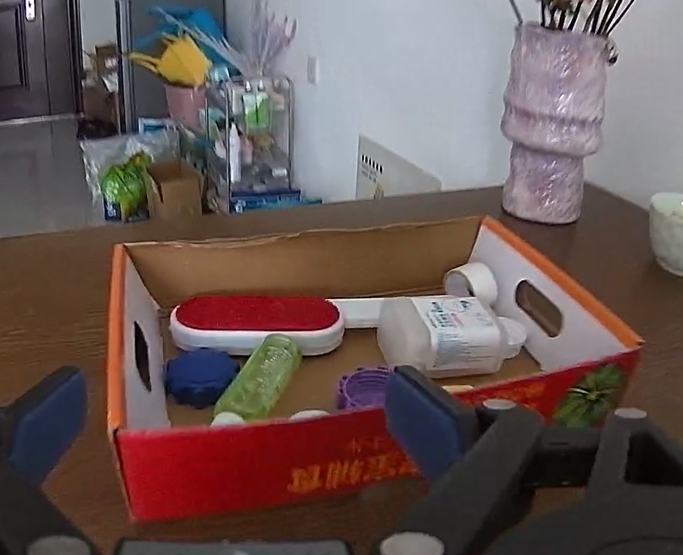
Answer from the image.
How far from the camera would you say point (x=49, y=29) is?
=> approx. 390.5 cm
How far from the camera would you say point (x=650, y=482) is?
=> approx. 9.1 cm
How far from the camera would you say point (x=168, y=264) is?
=> approx. 47.1 cm
How far from the camera would you say point (x=309, y=389) is?
=> approx. 41.9 cm
How far from the camera would you say point (x=430, y=545) is?
=> approx. 6.6 cm
How far from the camera would you say point (x=208, y=129) is?
=> approx. 232.4 cm
Give me the range from the camera to point (x=453, y=86).
=> approx. 127.3 cm
Distance, point (x=49, y=29) to point (x=168, y=264)?
=> approx. 440.2 cm
